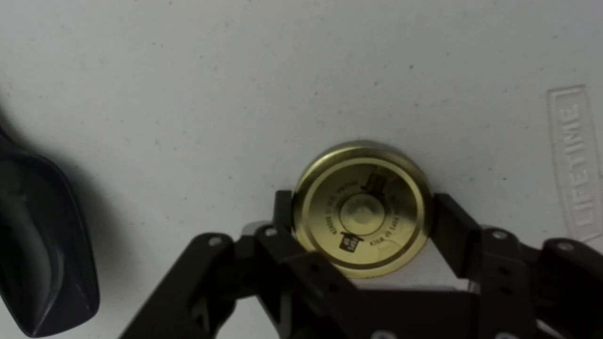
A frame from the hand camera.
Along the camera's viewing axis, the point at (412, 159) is 15.7 cm out.
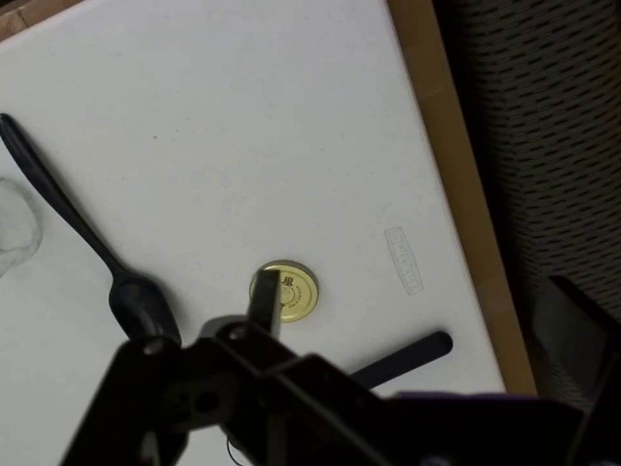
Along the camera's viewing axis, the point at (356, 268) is 44.7 cm out.
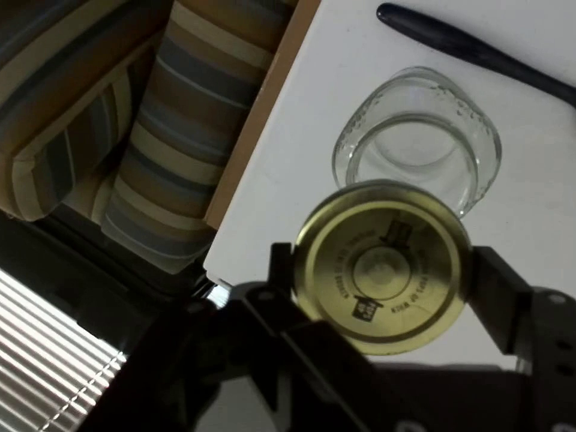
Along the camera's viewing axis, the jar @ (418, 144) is 19.5 cm out.
